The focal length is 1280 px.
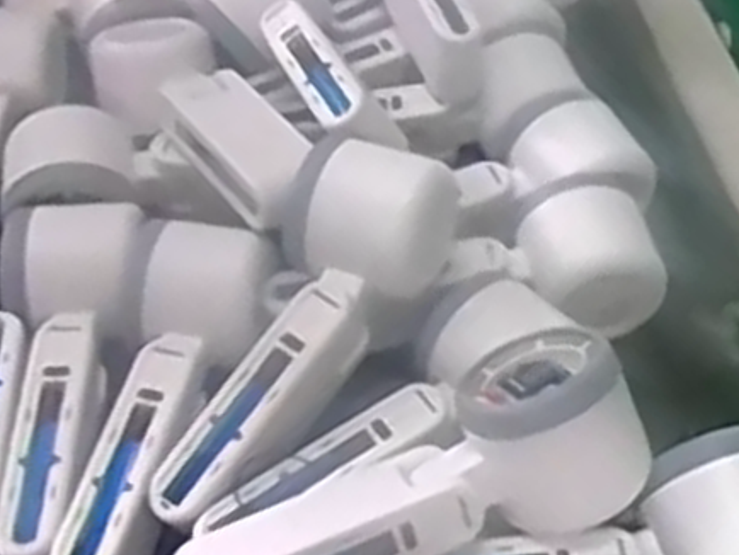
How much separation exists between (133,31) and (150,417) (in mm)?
210

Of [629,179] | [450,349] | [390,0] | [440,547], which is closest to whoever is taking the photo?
[440,547]

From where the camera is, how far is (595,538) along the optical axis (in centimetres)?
44.6

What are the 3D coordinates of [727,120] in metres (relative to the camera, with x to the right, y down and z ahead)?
(0.183, -0.080, 0.638)

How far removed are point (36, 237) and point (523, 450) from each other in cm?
22.7

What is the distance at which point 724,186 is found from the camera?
1.949ft

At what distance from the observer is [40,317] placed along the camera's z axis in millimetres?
526

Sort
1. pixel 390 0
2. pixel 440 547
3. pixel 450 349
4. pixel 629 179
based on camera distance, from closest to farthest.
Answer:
pixel 440 547, pixel 450 349, pixel 629 179, pixel 390 0

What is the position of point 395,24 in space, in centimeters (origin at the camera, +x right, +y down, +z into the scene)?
(1.3, -12.5, 63.0)

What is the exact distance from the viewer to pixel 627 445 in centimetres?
44.5

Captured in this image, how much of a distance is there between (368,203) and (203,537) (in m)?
0.136

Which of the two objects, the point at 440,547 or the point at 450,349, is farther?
the point at 450,349

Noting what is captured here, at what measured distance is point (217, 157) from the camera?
0.565m

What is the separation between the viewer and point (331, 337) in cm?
48.5

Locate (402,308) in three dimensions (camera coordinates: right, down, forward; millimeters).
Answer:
(14, 13, 520)

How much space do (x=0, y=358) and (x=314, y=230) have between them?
0.423 feet

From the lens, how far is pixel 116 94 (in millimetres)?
600

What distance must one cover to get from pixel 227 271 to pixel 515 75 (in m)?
0.170

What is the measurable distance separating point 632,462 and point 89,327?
0.721 feet

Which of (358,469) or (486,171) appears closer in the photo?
(358,469)

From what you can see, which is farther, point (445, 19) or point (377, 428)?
point (445, 19)

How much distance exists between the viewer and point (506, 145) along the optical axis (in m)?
0.587

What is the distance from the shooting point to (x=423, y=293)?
20.52 inches
